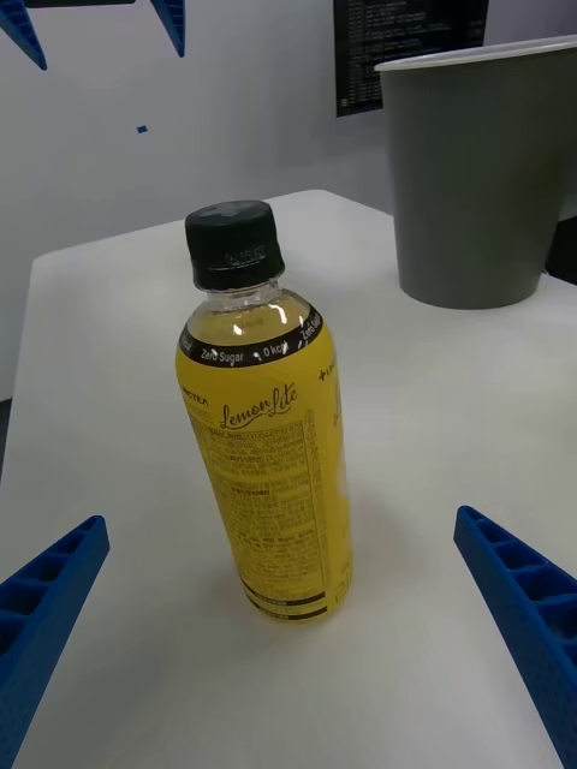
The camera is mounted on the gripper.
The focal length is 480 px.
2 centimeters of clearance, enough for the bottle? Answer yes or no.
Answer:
no
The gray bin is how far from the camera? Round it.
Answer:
Looks like 41 centimeters.
